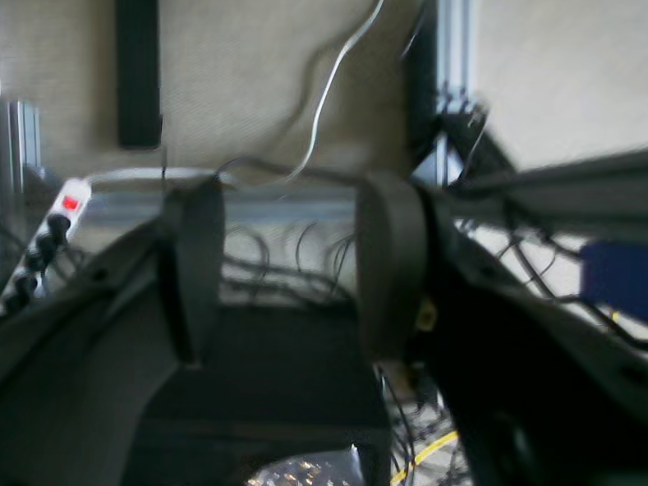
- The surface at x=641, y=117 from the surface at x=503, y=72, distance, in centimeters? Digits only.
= 26.3
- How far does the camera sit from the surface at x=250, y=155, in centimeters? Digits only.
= 84.2
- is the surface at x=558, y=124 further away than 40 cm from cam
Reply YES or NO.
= YES
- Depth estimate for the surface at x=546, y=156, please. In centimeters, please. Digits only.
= 84.7
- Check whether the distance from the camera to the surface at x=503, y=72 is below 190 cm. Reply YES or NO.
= YES
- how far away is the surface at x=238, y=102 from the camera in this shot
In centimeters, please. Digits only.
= 83.2
